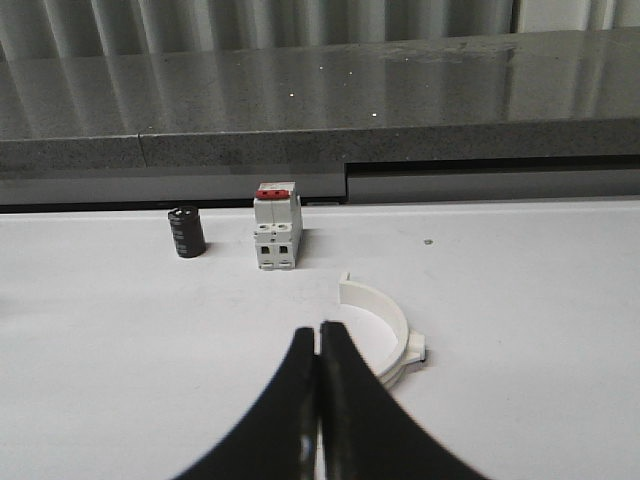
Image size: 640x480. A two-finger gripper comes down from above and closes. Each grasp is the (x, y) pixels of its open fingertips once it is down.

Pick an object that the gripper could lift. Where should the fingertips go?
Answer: [[378, 329], [414, 322]]

